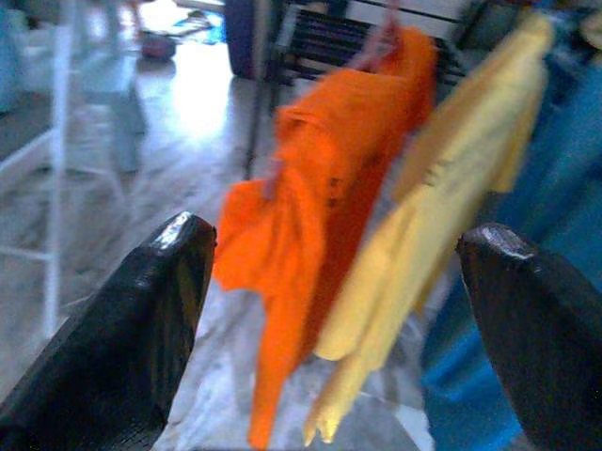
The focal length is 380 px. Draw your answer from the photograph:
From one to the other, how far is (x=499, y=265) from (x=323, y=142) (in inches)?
10.21

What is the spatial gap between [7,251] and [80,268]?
0.187 metres

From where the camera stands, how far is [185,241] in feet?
0.264

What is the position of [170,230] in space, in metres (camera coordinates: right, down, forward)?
(-0.029, 0.002, 0.084)

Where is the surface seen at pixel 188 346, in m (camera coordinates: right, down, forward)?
(-0.025, 0.028, 0.084)

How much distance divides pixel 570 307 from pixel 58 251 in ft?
3.055

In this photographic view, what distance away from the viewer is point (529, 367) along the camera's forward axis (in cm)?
7.4

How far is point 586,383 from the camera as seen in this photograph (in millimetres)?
62

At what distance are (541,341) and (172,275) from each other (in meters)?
0.069

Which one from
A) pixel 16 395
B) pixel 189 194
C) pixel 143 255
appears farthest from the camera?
pixel 189 194

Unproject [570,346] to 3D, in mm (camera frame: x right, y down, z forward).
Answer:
(45, 21, 64)

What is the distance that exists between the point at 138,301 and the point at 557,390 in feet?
0.244

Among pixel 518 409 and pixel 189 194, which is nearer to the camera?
pixel 518 409

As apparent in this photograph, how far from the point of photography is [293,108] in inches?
12.94

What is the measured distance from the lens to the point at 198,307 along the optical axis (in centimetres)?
9.1

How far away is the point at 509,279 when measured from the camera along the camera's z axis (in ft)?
0.259

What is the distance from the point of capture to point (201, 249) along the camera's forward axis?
8.7 centimetres

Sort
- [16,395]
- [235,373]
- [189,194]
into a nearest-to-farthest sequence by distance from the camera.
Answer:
[16,395] < [235,373] < [189,194]

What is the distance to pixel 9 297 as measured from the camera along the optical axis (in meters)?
0.893

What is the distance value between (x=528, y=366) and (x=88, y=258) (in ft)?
3.640

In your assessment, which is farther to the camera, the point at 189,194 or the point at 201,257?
the point at 189,194

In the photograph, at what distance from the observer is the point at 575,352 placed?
63 millimetres

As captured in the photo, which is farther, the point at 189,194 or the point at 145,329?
the point at 189,194
